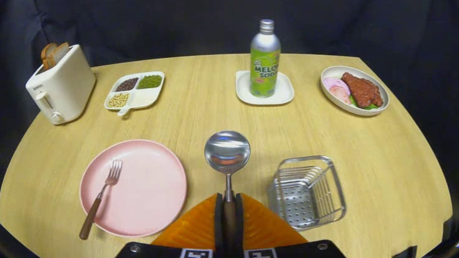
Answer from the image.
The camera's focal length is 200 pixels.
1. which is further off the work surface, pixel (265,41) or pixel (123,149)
pixel (265,41)
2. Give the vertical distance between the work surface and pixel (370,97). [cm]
approximately 3.7 cm
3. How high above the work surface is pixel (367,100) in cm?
approximately 3.3 cm
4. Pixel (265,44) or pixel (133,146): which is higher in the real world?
pixel (265,44)
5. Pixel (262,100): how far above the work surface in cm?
approximately 0.0 cm
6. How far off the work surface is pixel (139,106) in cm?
approximately 1.5 cm
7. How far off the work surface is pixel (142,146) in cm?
approximately 1.6 cm
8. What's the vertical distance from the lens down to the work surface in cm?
approximately 30.1 cm
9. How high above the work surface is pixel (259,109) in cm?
approximately 0.0 cm
